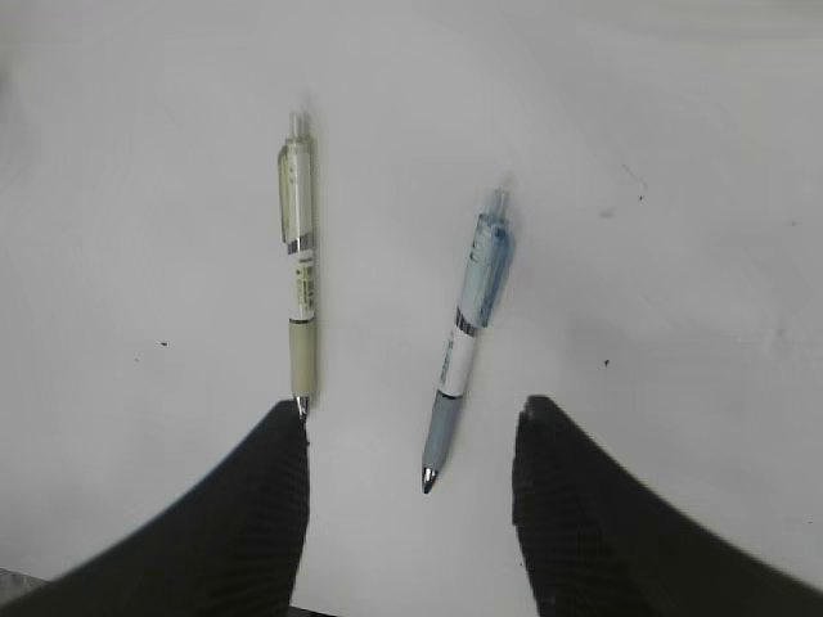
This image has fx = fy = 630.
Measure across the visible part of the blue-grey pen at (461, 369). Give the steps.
Actual size ≈ 14.1 cm
Edge pixels: (435, 480), (505, 190)
Apparent size = √((505 - 435)² + (480 - 190)²) = 298 px
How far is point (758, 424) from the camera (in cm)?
26.3
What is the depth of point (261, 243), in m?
0.300
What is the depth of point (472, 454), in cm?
30.1
